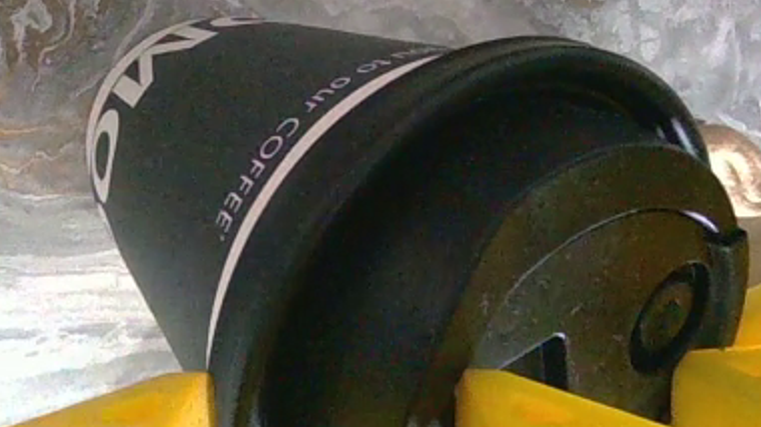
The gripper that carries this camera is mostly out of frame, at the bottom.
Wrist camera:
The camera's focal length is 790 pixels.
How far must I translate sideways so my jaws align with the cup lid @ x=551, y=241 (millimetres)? Right 26 mm
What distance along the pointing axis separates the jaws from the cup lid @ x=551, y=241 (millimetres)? 10 mm
